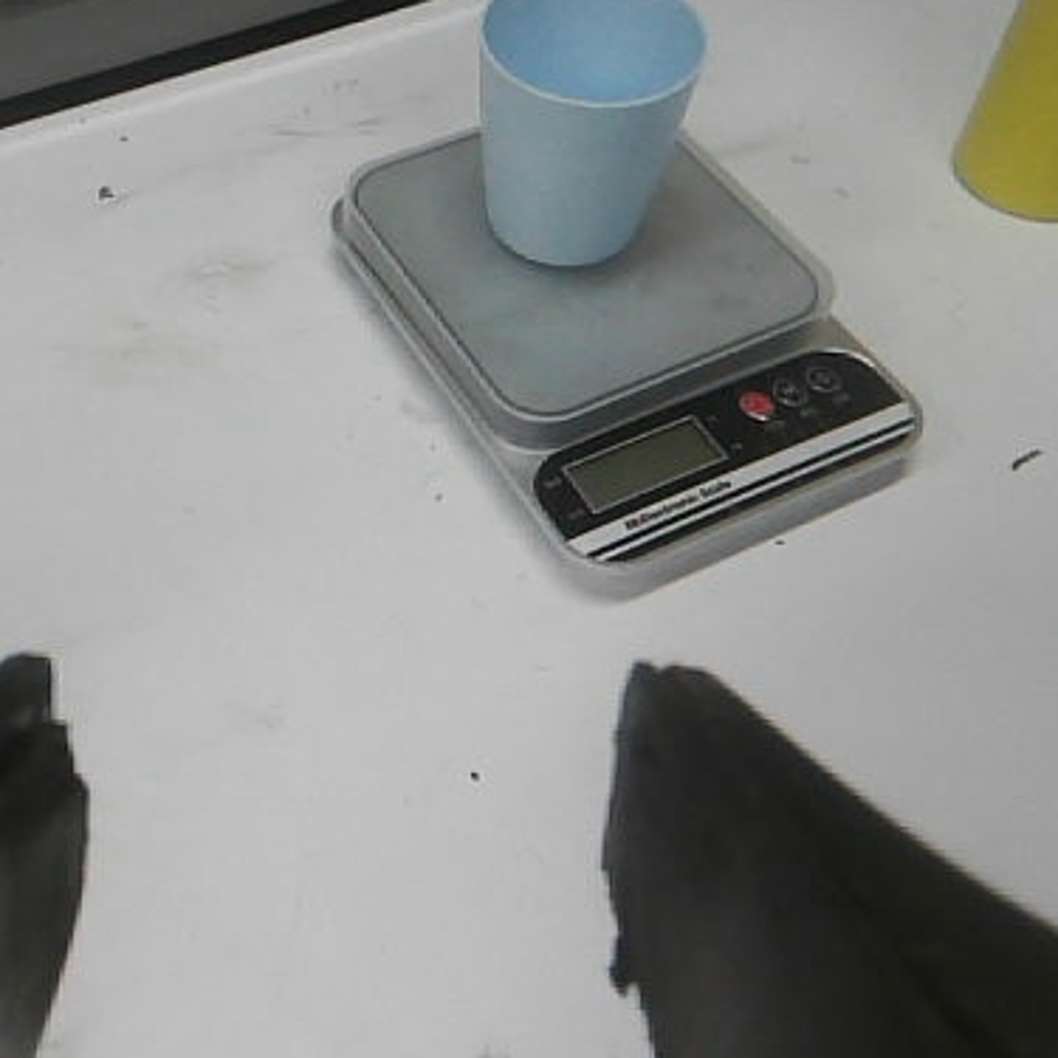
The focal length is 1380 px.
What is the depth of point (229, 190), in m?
0.585
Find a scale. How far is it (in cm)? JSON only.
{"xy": [675, 404], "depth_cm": 48.2}
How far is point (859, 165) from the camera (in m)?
0.602
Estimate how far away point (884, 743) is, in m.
0.426
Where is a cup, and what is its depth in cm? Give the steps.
Pixel: (593, 52)
Opposite edges: (480, 83), (673, 147)
Size in pixels = √((673 - 480)² + (147 - 83)²) = 203 px
Real size ≈ 6.8 cm
Distance = focal length × real size / size in pixels = 1380 × 6.8 / 203 = 46.2 cm
